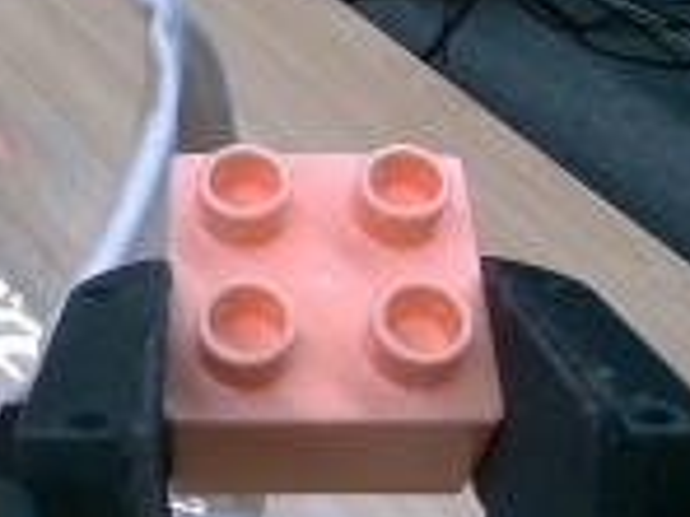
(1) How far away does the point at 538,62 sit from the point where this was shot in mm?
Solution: 1781
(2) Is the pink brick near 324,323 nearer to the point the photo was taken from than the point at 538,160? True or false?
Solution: true
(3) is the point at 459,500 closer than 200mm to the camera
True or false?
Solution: false
